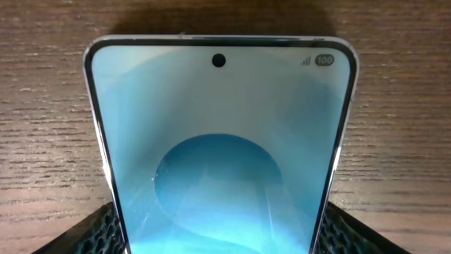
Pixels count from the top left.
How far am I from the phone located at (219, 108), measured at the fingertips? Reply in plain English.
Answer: Measured from the fingertips, the phone located at (219, 108) is 49 mm away.
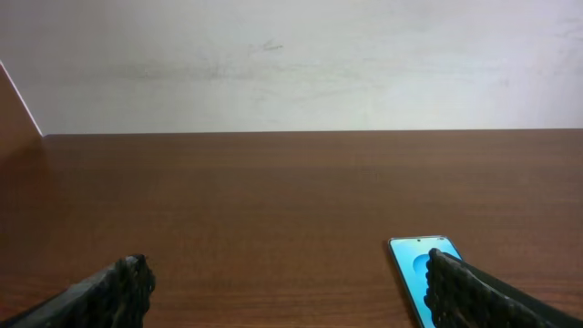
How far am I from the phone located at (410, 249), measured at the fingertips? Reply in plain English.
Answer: Measured from the fingertips, the phone located at (410, 249) is 267 mm away.
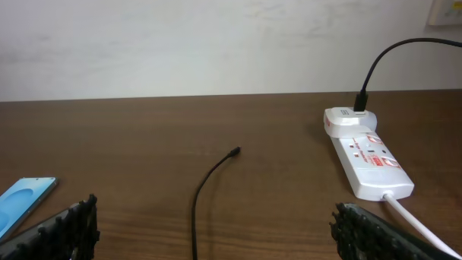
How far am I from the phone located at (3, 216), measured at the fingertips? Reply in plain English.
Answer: Measured from the fingertips, the phone located at (3, 216) is 382 mm away.
